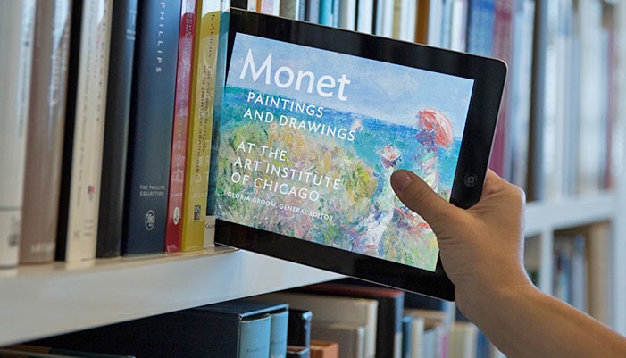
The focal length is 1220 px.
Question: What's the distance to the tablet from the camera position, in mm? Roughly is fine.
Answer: 958mm, roughly.

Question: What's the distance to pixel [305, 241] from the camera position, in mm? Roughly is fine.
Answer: 954mm, roughly.

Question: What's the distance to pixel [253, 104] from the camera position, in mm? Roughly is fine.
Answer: 955mm, roughly.

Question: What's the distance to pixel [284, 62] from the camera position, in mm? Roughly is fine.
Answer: 952mm, roughly.

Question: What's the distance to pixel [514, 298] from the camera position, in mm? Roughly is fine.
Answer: 995mm, roughly.

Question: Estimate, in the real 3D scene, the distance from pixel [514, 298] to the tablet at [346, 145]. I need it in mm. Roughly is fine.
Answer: I'd say 190mm.

